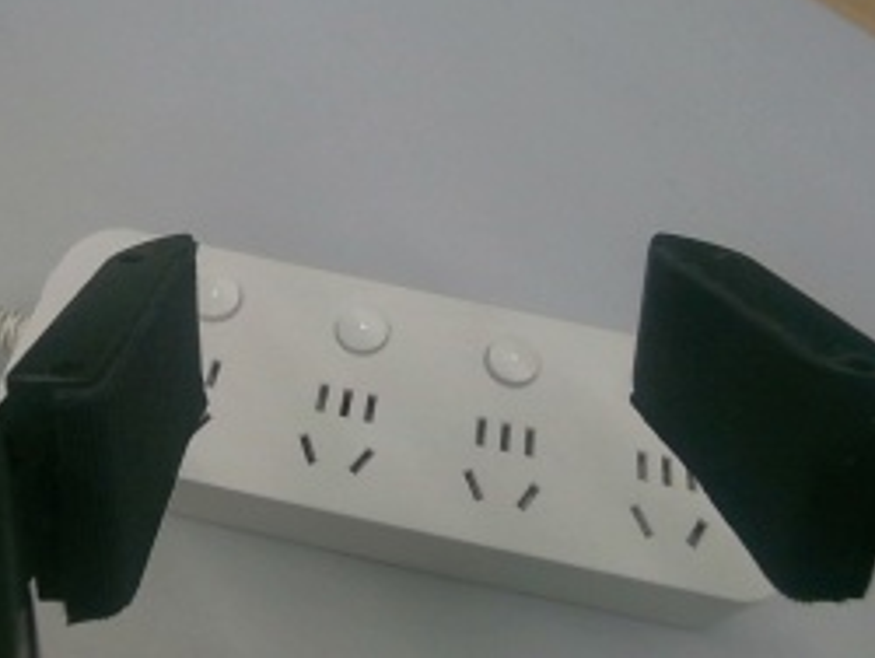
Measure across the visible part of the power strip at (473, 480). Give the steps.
Real size ≈ 7.1 cm
Edge pixels: (454, 574), (509, 314)
Size in pixels = √((509 − 454)² + (574 − 314)²) = 266 px
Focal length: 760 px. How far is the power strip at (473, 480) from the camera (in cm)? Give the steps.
Depth = focal length × real size ÷ size in pixels = 760 × 7.1 ÷ 266 = 20.3 cm
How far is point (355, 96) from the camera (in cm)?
31.3
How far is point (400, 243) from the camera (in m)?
0.271
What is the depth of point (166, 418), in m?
0.084
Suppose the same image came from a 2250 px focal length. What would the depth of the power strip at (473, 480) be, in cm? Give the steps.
Depth = focal length × real size ÷ size in pixels = 2250 × 7.1 ÷ 266 = 60.1 cm
